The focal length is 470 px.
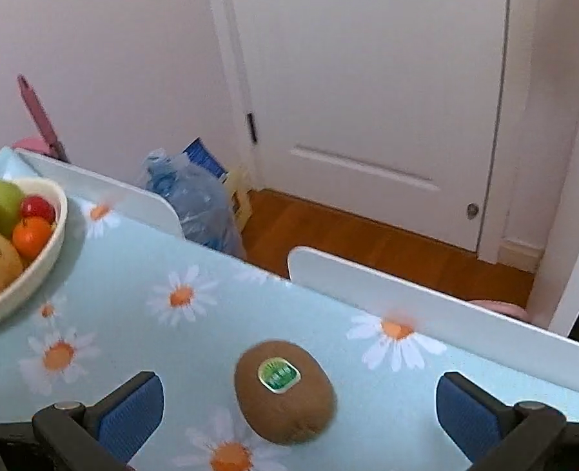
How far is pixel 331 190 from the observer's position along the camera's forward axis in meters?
1.560

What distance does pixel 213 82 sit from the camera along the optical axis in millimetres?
1439

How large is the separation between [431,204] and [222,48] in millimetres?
789

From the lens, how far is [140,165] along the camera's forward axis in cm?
130.2

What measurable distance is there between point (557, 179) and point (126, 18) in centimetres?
115.5

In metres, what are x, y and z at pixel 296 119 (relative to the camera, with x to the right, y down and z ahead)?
(0.022, -0.355, 1.448)

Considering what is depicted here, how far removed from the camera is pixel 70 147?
3.543 ft

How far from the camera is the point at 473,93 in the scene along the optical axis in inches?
41.85

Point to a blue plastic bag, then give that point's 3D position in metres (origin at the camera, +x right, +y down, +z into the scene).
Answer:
(193, 204), at (-0.216, -0.072, 1.074)

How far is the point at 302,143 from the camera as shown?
4.909ft

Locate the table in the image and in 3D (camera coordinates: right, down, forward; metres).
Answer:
(135,333), at (-0.109, 0.068, 0.322)

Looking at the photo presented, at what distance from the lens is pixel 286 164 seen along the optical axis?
1597 mm

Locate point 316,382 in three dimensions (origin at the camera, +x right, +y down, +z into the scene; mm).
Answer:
(14, 77, 243)

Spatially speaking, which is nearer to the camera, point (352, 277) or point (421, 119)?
point (352, 277)

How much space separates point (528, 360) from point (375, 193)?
48.50 inches

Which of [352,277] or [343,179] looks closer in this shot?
[352,277]

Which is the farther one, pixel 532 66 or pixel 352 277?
pixel 532 66

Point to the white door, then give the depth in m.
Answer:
[374,62], 1.166 m

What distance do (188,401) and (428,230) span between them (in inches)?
49.51

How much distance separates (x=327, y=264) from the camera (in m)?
0.308
